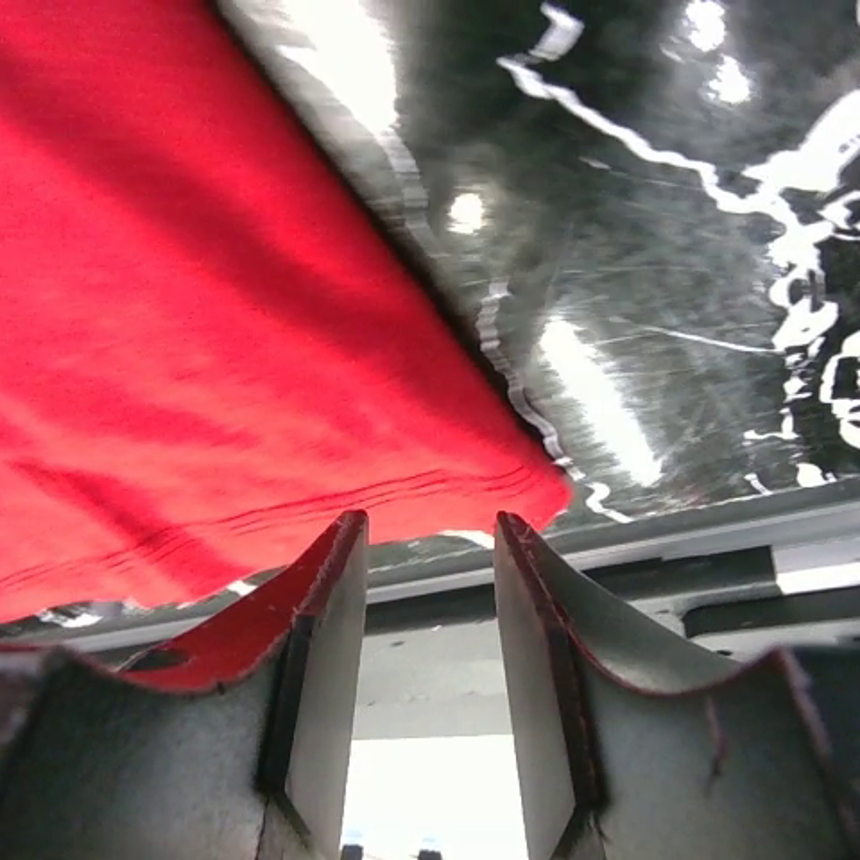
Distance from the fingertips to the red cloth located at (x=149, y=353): 0.070 meters.
